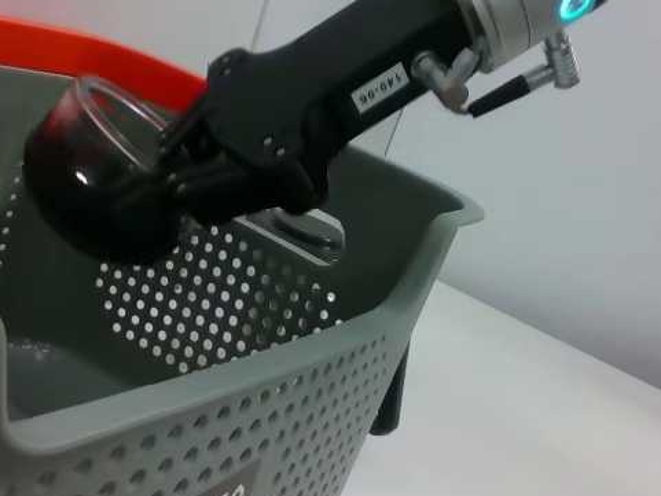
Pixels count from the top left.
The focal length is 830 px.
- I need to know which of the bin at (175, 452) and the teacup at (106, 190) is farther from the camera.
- the teacup
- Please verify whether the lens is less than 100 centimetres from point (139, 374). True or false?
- true
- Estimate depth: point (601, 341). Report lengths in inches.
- 37.5 inches
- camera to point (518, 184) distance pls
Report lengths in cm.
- 95.8 centimetres
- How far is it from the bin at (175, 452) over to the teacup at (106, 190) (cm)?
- 17.0 centimetres
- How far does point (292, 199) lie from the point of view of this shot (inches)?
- 13.7 inches
